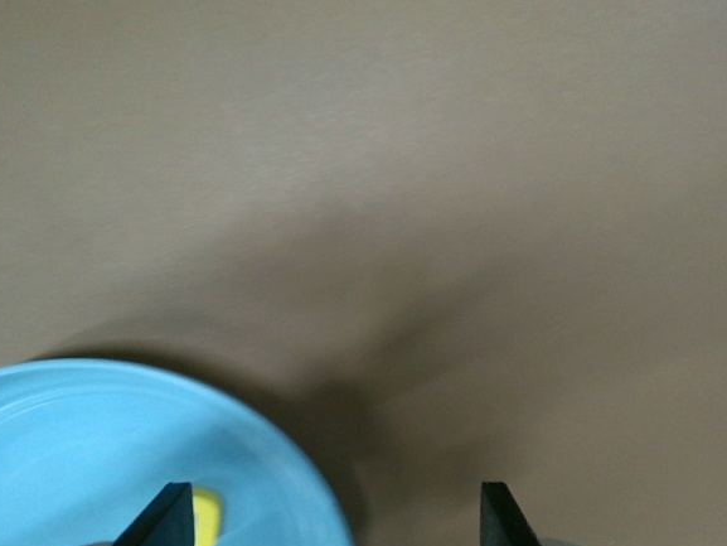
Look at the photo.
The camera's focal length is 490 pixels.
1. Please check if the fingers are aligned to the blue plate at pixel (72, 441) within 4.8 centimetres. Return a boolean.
False
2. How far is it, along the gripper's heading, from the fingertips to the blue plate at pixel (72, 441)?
0.026 metres
